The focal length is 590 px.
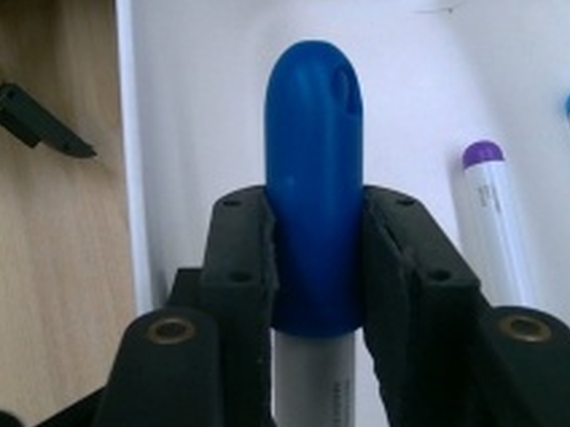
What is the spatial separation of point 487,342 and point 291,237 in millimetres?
37

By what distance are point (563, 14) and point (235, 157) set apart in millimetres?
151

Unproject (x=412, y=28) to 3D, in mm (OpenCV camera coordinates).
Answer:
(55, -80, 250)

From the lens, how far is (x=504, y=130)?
240 mm

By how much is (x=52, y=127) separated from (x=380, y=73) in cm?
13.3

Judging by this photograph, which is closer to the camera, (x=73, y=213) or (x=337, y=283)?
(x=337, y=283)

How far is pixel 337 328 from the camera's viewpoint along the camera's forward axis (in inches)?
3.64

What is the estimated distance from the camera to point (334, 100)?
9.5 cm

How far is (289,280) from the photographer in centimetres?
9.4

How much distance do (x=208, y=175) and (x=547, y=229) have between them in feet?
0.436

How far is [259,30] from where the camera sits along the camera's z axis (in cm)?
24.2

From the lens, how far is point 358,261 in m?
0.096

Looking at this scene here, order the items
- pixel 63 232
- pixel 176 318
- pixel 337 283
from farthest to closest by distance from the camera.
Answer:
pixel 63 232 → pixel 337 283 → pixel 176 318

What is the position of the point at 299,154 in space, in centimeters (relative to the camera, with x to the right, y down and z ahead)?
(0.2, -1.0, 9.6)

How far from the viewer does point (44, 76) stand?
0.805 feet

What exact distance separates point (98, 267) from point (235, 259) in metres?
0.163

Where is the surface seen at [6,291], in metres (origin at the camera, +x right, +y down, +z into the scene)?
(-0.108, 0.030, 0.223)

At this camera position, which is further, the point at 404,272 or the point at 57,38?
the point at 57,38

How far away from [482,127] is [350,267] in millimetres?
168

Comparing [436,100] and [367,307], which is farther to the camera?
[436,100]

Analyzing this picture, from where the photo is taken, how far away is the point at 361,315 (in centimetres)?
9.5

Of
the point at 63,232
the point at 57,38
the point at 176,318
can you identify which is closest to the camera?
the point at 176,318

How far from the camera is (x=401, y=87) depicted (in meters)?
0.244
